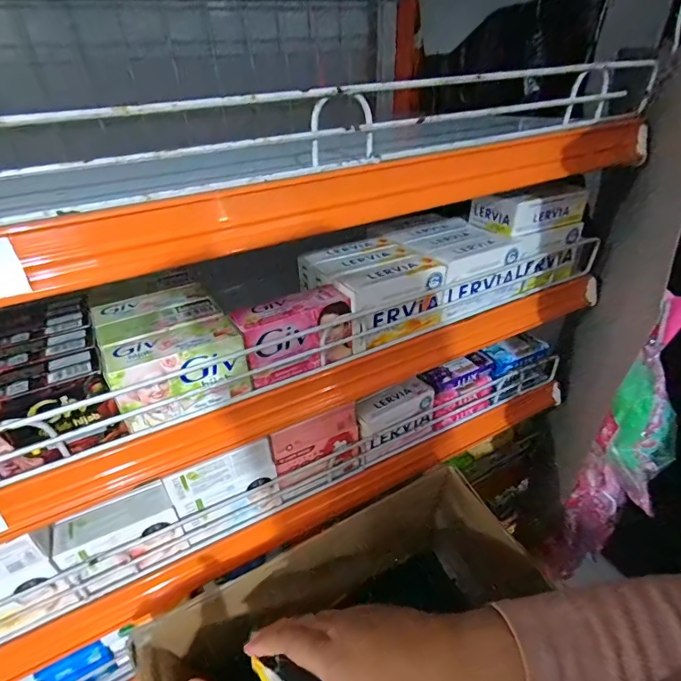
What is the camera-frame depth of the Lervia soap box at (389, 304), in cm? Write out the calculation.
Edge pixels: (347, 297), (445, 267)
Real span across the line of sight ≈ 9.1 cm
Apparent span = √((445 − 347)² + (297 − 267)²) = 102 px
Focal length ≈ 420 px
Distance = focal length × real span ÷ apparent span = 420 × 9.1 ÷ 102 = 37.5 cm
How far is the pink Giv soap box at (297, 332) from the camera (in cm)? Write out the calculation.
Edge pixels: (245, 346), (351, 312)
Real span across the line of sight ≈ 9.1 cm
Apparent span = √((351 − 245)² + (346 − 312)²) = 111 px
Distance = focal length × real span ÷ apparent span = 420 × 9.1 ÷ 111 = 34.4 cm
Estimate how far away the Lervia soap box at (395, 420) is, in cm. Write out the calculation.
Edge pixels: (359, 433), (434, 395)
Real span across the line of sight ≈ 9.4 cm
Apparent span = √((434 − 359)² + (433 − 395)²) = 84 px
Distance = focal length × real span ÷ apparent span = 420 × 9.4 ÷ 84 = 47.0 cm
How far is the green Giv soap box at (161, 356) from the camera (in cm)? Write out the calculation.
Edge pixels: (109, 386), (245, 347)
Real span across the line of sight ≈ 10.4 cm
Apparent span = √((245 − 109)² + (386 − 347)²) = 141 px
Distance = focal length × real span ÷ apparent span = 420 × 10.4 ÷ 141 = 31.0 cm
